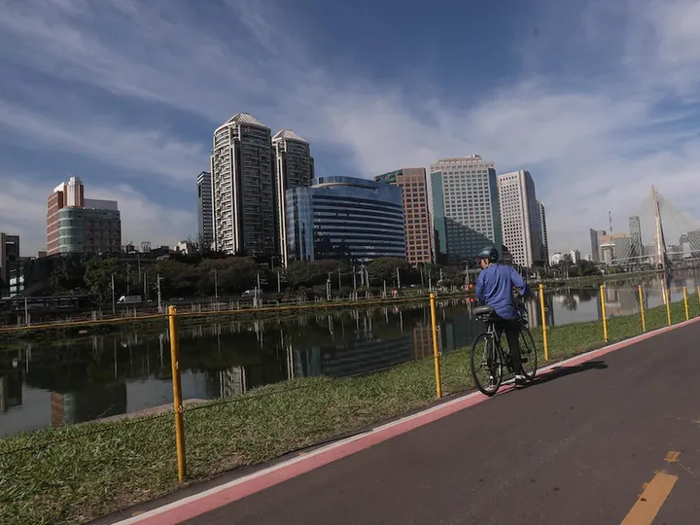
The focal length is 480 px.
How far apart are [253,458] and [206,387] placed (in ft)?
53.5

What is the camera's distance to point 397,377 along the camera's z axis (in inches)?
386

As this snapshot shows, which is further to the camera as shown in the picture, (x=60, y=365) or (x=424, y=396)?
(x=60, y=365)

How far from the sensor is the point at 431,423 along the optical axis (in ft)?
17.8

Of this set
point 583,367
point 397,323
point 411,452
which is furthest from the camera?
point 397,323

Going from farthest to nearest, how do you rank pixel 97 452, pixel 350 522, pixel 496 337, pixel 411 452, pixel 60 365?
pixel 60 365 → pixel 496 337 → pixel 97 452 → pixel 411 452 → pixel 350 522

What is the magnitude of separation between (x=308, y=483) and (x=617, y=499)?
2270 millimetres

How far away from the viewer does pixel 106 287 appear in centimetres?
7928

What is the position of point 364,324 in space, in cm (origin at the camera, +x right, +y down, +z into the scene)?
(153, 643, 4983)

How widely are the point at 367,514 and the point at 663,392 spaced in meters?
4.90

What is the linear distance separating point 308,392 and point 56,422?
10093mm

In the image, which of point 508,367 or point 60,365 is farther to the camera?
point 60,365

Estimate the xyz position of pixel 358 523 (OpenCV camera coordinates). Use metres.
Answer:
(0.06, 1.70, 3.13)

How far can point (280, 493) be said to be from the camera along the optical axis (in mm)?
3748

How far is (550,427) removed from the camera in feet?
16.1

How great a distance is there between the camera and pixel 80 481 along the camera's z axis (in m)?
4.37

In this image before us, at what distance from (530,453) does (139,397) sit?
17.7 metres

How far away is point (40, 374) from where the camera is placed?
2879 centimetres

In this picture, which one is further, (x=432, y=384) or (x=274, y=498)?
(x=432, y=384)

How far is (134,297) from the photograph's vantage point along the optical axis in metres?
80.8

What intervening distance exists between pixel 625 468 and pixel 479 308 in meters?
3.16

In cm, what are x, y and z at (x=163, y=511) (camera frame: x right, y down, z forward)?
(-135, 182, 360)

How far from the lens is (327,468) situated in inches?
166
